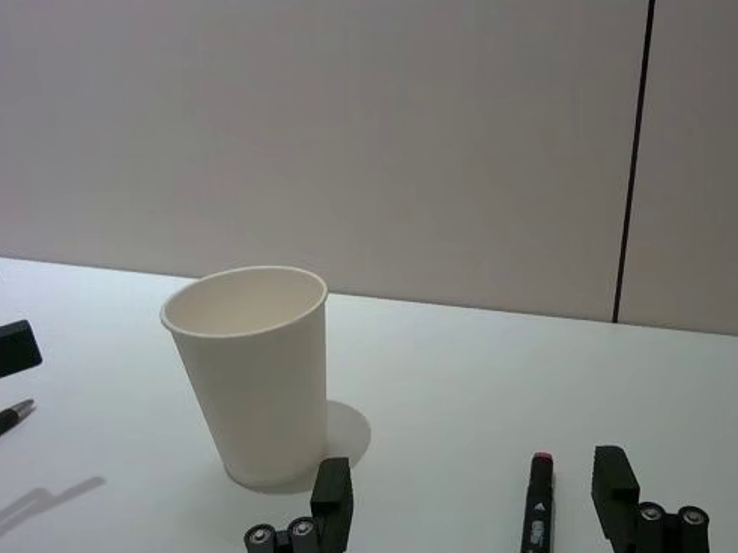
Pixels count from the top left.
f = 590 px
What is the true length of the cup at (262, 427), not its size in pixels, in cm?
I'd say 12.9 centimetres.
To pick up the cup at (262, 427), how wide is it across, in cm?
7.2 centimetres wide.
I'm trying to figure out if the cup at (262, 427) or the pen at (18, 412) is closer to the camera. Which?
The cup is in front.
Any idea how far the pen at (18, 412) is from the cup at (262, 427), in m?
Straight line: 0.220 metres.
